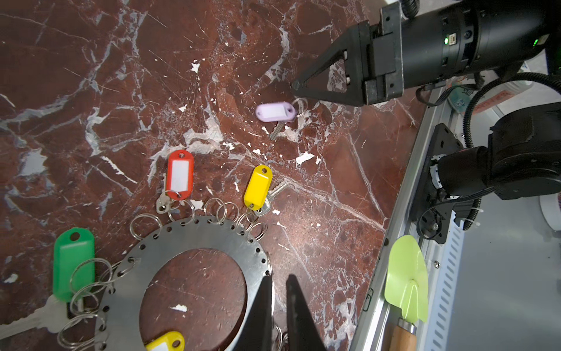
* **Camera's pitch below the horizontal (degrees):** 65°
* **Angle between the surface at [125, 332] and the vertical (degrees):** 82°
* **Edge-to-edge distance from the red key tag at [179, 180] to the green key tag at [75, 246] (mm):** 59 mm
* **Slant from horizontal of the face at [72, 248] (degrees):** 10°
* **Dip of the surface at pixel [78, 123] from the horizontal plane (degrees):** 0°
